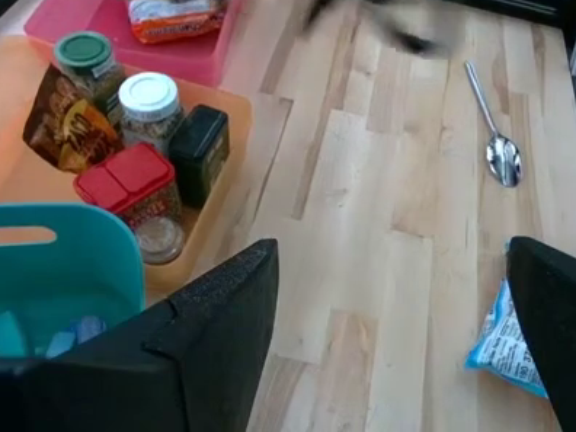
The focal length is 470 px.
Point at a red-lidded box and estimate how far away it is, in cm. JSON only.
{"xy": [127, 185], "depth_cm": 35.7}
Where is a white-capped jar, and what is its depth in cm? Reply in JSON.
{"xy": [153, 112], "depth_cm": 37.5}
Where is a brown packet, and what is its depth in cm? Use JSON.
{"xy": [69, 134], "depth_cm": 37.7}
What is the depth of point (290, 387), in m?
0.372
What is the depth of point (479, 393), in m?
0.393
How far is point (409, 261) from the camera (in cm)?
45.5
